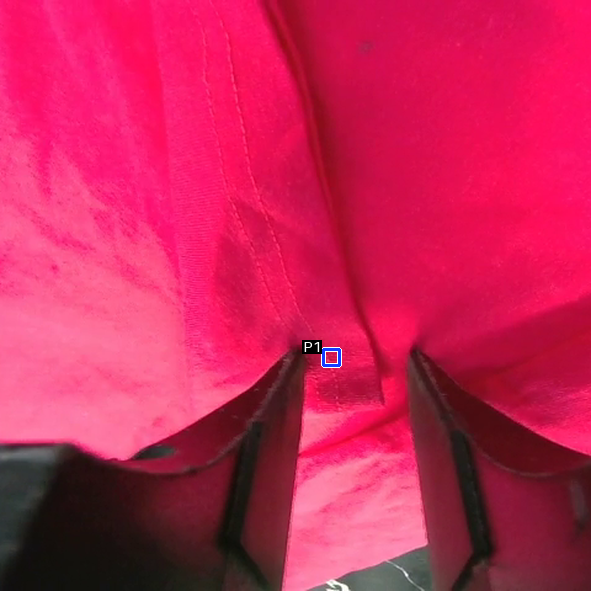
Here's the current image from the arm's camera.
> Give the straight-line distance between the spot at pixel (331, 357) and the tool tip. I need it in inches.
0.3 inches
